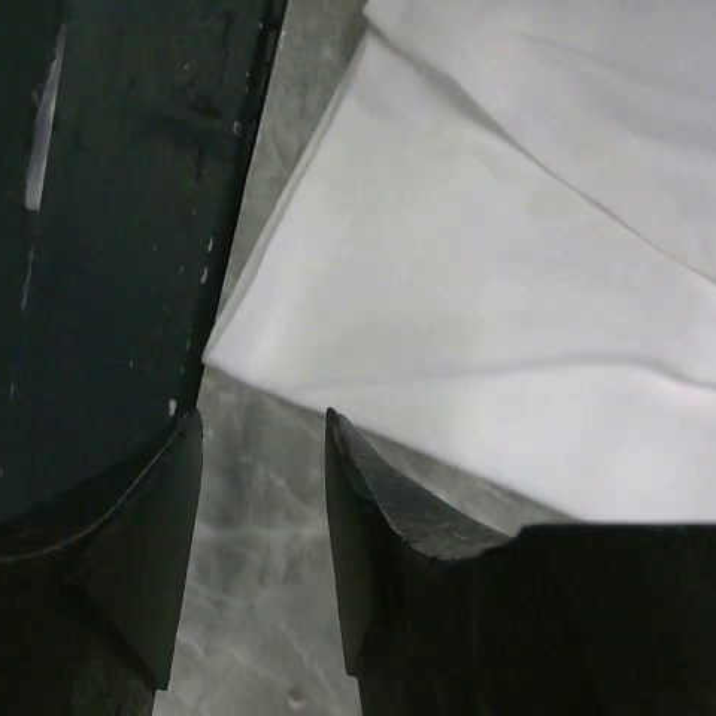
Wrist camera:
Question: Which way to the white cloth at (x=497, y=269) from the tool tip, left or right?
Answer: right

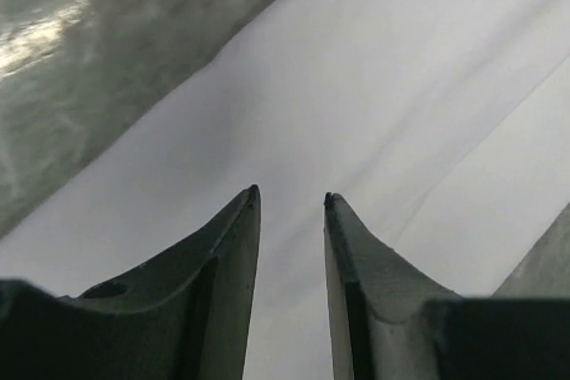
Question: Which way to the white cloth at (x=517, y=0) from the tool tip, left or right?
Answer: right

